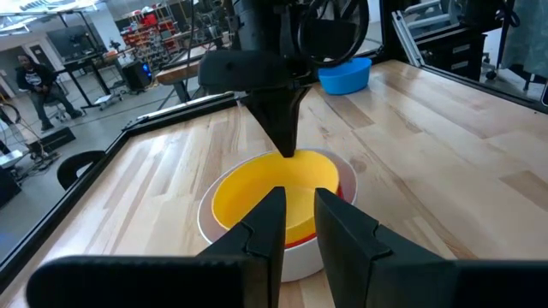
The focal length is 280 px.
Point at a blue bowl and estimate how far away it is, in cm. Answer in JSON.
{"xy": [343, 78], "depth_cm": 56.7}
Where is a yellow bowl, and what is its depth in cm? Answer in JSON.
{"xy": [303, 172], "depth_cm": 29.5}
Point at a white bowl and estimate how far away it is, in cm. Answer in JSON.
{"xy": [303, 263], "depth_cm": 22.8}
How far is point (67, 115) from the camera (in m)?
3.675
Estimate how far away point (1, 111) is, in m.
3.081
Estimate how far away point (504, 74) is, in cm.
257.0
